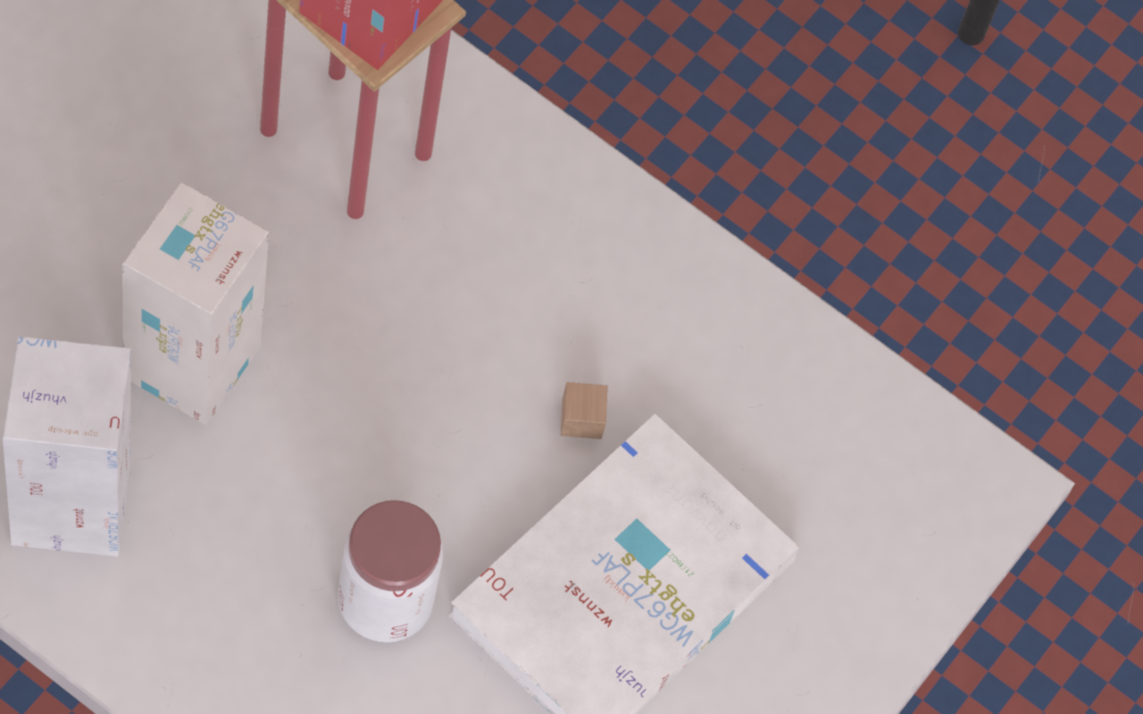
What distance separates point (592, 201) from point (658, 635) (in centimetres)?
34.9

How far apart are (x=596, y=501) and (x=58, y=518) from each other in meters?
0.376

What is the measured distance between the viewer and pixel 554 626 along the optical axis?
2648mm

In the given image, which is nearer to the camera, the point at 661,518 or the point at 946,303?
the point at 661,518

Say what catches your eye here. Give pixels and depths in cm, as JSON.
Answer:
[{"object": "jar", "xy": [390, 571], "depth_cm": 256.1}, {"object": "cube", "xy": [584, 410], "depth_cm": 271.3}]

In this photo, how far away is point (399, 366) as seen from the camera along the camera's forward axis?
274.5 centimetres

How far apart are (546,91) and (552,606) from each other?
122.0 centimetres

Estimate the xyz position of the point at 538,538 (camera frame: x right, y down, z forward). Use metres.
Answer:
(-0.023, 0.127, 2.673)

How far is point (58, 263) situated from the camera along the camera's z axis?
2.750 meters

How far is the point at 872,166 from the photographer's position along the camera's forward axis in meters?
3.797

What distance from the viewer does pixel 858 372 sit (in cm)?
278.0

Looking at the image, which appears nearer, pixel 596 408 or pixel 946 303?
pixel 596 408

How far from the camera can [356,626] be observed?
2.644 meters

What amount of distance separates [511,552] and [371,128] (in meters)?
0.310

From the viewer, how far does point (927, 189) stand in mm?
3793

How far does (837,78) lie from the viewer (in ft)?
12.578

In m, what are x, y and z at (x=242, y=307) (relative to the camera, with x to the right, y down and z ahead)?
(-0.224, -0.034, 2.615)
